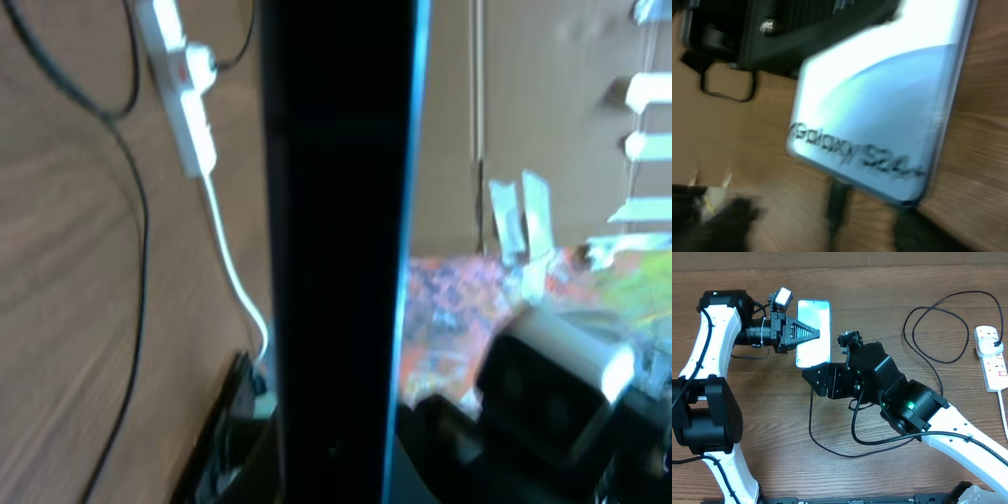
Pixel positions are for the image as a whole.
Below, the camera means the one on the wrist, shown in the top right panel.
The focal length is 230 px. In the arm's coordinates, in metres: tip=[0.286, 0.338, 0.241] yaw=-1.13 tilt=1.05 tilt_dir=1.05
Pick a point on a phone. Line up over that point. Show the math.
Phone: at (883, 105)
Where the gripper would land: (978, 210)
Offset right in the image ~ 0.032 m (as if seen from straight overhead; perspective puts the point's pixel left of the landing spot)
Offset up in the image ~ 0.036 m
Image right, in the arm's axes = (cos(yaw), sin(yaw)) = (cos(-1.13), sin(-1.13)) = (0.427, -0.904)
Image up, in the arm's axes = (-sin(yaw), cos(yaw)) = (0.904, 0.427)
Move = offset right * image right + offset up * image up = 0.032 * (0.427, -0.904) + 0.036 * (0.904, 0.427) = (0.046, -0.014) m
New position = tip + move = (0.286, 0.338) + (0.046, -0.014) = (0.332, 0.324) m
Length of the move = sqrt(0.046**2 + (-0.014)**2) = 0.048 m
Already lined up (within 0.02 m)? 0.048 >= 0.02, so no
